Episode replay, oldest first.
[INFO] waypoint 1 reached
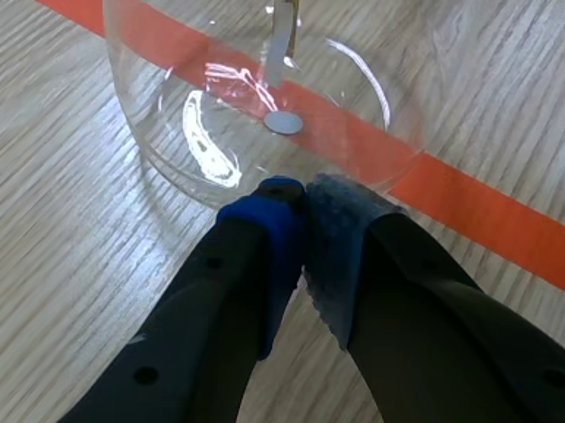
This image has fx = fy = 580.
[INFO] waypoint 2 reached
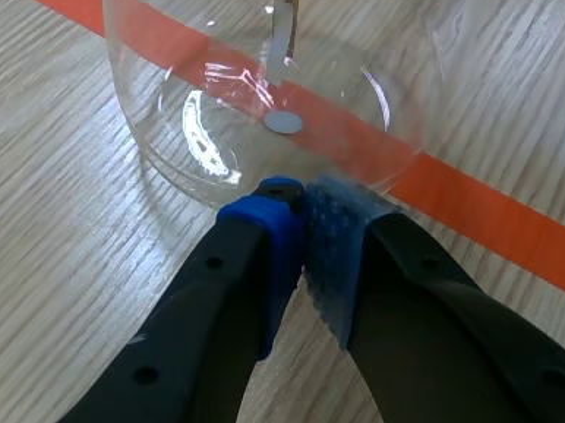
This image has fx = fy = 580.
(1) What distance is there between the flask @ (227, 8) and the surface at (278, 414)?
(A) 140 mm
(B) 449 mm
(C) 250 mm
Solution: A
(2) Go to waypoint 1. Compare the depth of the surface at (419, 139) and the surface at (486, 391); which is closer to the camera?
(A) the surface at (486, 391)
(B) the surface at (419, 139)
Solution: A
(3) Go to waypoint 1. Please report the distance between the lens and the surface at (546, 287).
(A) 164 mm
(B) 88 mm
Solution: A
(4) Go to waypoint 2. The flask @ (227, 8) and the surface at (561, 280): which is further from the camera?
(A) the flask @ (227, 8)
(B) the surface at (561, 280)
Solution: A
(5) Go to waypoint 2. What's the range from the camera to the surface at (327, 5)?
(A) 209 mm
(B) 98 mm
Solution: A
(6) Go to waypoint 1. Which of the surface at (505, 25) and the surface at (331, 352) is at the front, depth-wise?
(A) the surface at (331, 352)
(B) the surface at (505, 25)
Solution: A
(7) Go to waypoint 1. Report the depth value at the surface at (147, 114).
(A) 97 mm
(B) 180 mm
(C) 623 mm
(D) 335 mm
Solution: B
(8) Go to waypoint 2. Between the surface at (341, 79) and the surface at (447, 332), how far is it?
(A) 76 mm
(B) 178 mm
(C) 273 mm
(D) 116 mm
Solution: D
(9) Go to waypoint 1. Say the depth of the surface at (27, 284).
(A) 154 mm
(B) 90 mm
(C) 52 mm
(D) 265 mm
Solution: A
